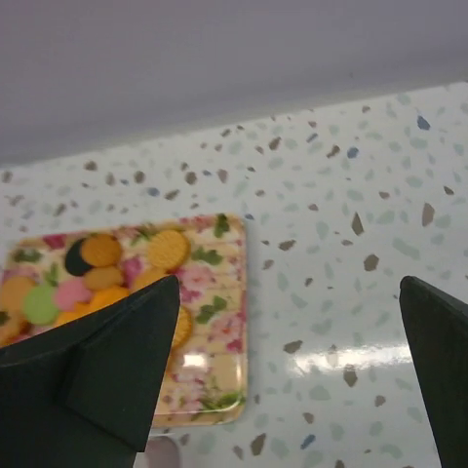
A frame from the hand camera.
### Which way should the camera pan to bring the black cookie located at <75, 265> to the middle of the frame: right or left?
Left

### Suppose the picture is rotated 270 degrees counterclockwise. Is the green cookie located at <41, 311> then in the top or bottom half?
Top

### To push the black cookie located at <75, 265> toward the orange flower cookie located at <183, 333>, should I put my hand on the left or right side of the black cookie located at <75, 265>, as seen from the camera?
Left

### If the camera image is displayed rotated a half-turn, which side, left or right, would the green cookie located at <41, 311> be on relative to the orange flower cookie located at <183, 333>?
Right

